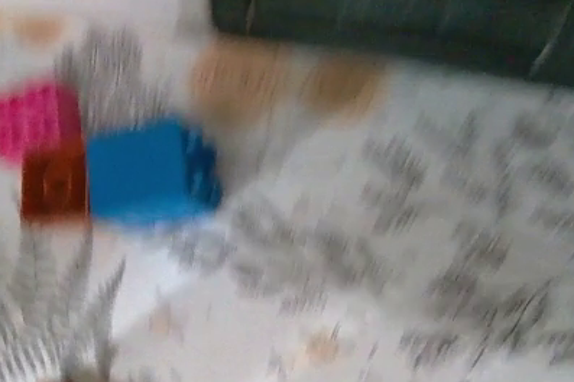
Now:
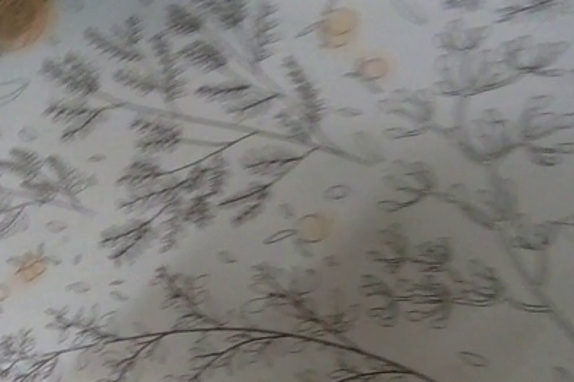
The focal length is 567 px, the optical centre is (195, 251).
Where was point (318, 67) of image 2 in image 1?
out of view
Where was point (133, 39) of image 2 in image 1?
[470, 139]
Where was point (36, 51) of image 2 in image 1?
[359, 127]
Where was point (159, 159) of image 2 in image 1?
[480, 273]
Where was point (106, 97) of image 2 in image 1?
[430, 193]
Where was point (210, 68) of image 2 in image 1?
[553, 191]
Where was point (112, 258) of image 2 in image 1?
[410, 360]
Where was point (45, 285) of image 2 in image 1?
[335, 367]
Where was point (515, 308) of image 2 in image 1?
out of view
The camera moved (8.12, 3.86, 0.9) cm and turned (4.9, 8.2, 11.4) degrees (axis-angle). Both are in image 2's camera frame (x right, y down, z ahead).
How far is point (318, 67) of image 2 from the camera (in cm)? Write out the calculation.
Same point in image 1: out of view, so can't triangulate
Depth by eye ≈ 18.3 cm
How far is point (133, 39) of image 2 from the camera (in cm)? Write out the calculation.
Same point in image 1: (470, 139)
Lens distortion: small
Corrected for the turn = (470, 139) rotated by (-4.9, -8.2, -11.4) degrees = (352, 152)
Disparity in x = 352 - 133 = 219 px
Pixels from centre = 352 - 195 = 157 px
Depth = (focal length × move right - pixels from centre × move ahead) / disparity = (567 × 8.12 - 157 × 0.9) / 219 = (4604.04 - 141.3) / 219 = 4462.74 / 219 = 20.4 cm
